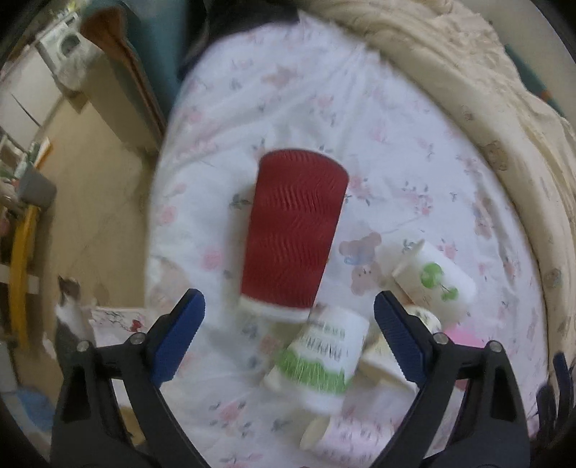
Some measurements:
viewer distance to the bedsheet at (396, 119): 288 mm
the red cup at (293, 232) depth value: 164 mm
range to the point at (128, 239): 680 mm
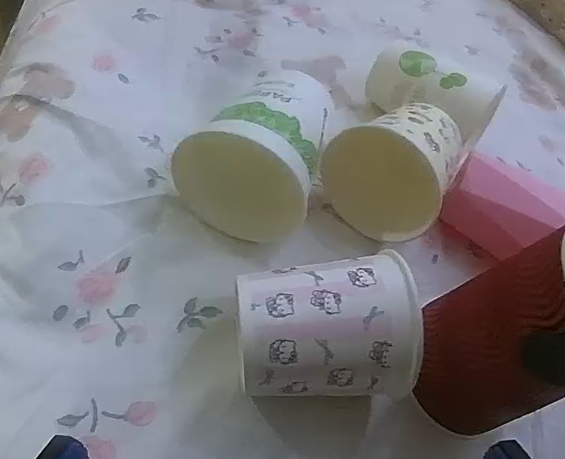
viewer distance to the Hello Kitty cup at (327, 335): 177 mm
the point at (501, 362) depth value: 176 mm
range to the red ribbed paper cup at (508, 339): 171 mm
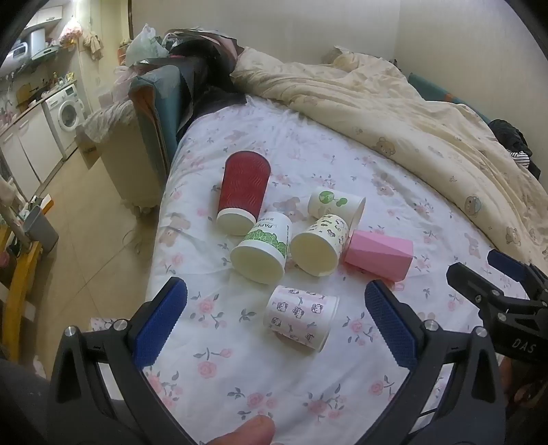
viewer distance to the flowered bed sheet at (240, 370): 191 mm
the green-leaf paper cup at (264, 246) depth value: 243 mm
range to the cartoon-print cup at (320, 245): 257 mm
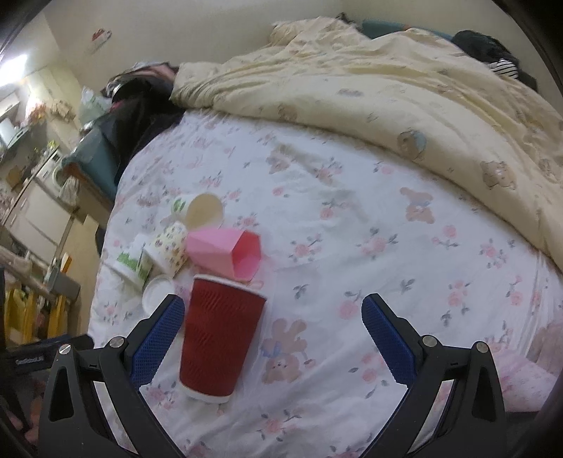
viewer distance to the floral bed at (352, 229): 282 mm
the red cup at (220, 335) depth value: 187 mm
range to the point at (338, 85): 392 mm
